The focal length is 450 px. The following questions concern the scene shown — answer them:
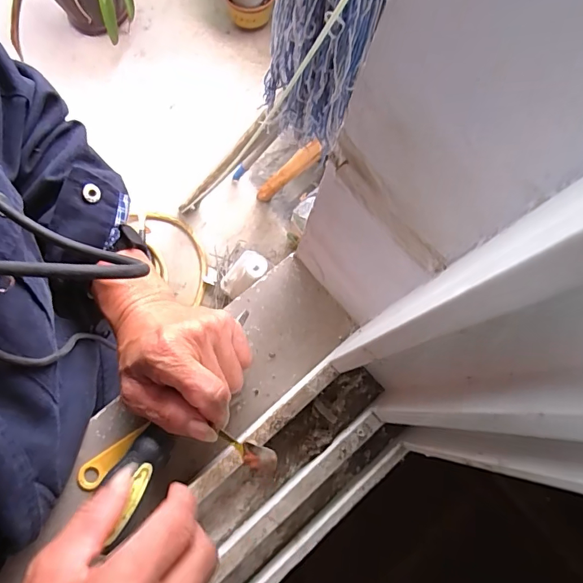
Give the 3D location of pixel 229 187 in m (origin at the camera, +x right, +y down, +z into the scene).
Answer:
(-0.207, -0.335, 1.428)

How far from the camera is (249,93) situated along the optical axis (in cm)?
149.2

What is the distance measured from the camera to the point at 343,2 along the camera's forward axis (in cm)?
36.2

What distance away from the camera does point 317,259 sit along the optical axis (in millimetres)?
359

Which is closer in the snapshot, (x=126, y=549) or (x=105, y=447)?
(x=126, y=549)

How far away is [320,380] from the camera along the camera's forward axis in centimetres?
32.7

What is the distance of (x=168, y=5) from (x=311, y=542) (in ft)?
5.578

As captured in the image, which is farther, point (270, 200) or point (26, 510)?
point (270, 200)

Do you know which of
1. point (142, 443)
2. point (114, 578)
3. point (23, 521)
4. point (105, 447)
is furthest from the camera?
point (105, 447)

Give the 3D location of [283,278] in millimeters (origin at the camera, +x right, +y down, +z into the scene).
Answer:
(-9, -11, 397)

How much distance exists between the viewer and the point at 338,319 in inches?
15.32

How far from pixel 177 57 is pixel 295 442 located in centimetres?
159.9

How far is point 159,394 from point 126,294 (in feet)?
0.303

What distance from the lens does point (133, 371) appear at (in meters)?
0.304

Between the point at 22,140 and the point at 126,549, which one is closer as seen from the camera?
the point at 126,549

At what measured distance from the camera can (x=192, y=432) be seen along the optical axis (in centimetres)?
29.5

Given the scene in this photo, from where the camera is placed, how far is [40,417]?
0.267m

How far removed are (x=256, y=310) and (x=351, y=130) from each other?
20.2 centimetres

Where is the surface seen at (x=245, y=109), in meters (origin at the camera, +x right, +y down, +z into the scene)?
(-0.164, -0.622, 1.514)

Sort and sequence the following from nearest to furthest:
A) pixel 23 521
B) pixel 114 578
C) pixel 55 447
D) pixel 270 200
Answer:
pixel 114 578 < pixel 23 521 < pixel 55 447 < pixel 270 200

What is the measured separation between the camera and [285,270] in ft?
1.312

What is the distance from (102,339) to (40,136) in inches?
7.09

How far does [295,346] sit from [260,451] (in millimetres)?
129
